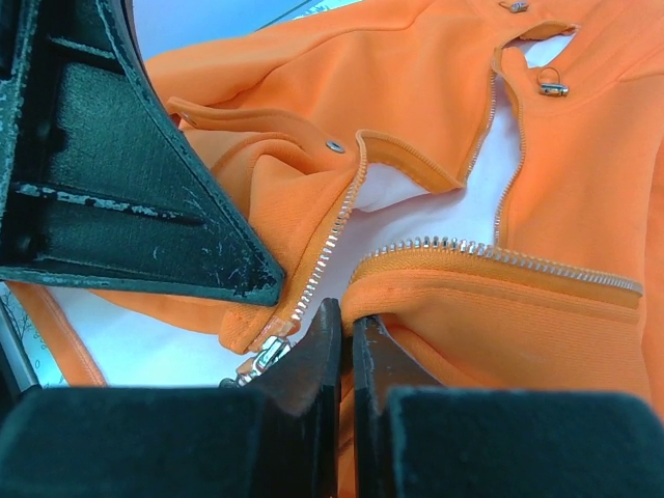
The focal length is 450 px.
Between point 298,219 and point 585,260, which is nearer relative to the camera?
point 298,219

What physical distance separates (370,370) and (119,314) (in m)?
0.305

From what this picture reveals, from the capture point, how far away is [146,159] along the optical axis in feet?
0.432

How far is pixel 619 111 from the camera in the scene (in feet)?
1.042

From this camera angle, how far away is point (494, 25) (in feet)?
1.434

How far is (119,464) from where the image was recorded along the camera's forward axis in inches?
1.24

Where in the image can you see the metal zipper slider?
(263, 358)

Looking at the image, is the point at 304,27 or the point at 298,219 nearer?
the point at 298,219

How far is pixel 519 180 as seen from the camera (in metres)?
0.326

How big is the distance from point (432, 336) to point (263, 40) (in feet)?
1.440

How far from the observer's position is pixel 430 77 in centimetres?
39.4

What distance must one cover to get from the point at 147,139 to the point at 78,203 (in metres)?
0.027

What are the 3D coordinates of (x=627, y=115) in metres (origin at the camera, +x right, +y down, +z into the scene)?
(0.210, -0.095, 0.308)

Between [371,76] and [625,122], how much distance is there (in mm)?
213

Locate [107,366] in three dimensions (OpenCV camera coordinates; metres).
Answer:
(-0.157, 0.082, 0.317)

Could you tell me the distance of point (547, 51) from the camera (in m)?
0.411

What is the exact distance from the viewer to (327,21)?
485mm

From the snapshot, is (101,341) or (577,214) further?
(101,341)
